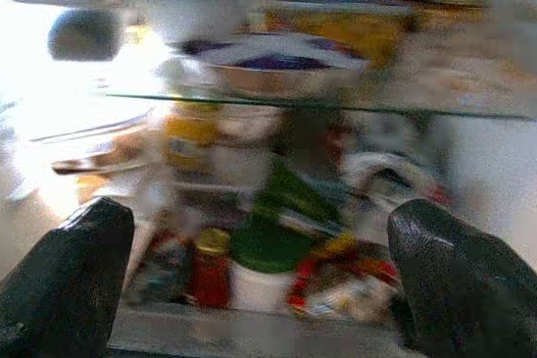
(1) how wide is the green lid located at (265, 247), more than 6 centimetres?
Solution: Yes
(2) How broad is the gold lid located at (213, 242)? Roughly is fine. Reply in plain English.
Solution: To grasp the gold lid located at (213, 242), the gripper must open about 3 centimetres.
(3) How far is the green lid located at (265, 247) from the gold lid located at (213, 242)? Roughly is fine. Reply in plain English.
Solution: As the crow flies, the green lid located at (265, 247) to the gold lid located at (213, 242) is 6 centimetres.
